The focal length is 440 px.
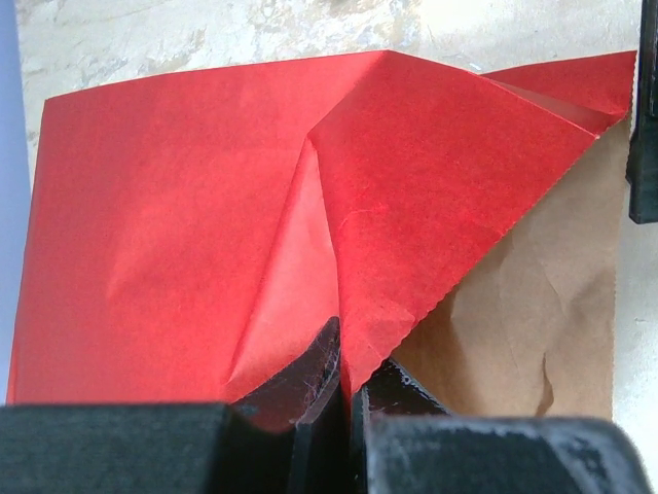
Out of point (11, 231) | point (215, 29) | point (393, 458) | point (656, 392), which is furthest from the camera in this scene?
point (11, 231)

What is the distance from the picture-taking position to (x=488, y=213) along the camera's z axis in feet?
0.39

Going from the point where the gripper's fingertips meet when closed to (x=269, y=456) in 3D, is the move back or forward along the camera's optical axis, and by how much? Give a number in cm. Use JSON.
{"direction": "back", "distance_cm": 10.3}

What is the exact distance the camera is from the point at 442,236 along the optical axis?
11.6 cm

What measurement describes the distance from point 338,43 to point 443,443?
0.36 m

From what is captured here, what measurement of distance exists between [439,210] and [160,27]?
388mm

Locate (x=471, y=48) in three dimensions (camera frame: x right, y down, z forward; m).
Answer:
(0.102, -0.141, 0.307)

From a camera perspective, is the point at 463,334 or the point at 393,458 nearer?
the point at 393,458

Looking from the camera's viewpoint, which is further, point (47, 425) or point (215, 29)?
point (215, 29)

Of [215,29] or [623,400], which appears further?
[215,29]

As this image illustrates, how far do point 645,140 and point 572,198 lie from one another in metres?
0.04

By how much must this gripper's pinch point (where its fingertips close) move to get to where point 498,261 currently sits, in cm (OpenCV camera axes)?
(7.4, -1.8, 6.0)

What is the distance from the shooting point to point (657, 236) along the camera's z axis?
0.26m

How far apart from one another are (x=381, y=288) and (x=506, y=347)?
12.6 centimetres

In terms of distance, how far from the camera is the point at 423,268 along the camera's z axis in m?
0.11

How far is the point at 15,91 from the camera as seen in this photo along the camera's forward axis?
508 mm

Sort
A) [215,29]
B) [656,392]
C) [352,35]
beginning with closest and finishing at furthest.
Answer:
1. [656,392]
2. [352,35]
3. [215,29]

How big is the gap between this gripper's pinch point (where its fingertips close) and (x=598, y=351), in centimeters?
12.4

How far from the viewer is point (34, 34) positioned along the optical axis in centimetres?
46.9

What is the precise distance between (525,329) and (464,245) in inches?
4.49

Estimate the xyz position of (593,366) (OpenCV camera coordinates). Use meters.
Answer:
(0.121, 0.055, 0.189)

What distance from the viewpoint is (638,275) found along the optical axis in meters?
0.26

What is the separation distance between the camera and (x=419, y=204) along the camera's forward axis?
0.414 feet

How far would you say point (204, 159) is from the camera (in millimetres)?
281

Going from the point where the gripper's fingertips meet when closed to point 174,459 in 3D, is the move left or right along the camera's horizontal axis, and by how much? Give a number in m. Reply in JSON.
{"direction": "left", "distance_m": 0.020}

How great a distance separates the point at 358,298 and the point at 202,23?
37.6 cm

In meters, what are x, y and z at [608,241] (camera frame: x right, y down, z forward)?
(0.128, -0.003, 0.190)
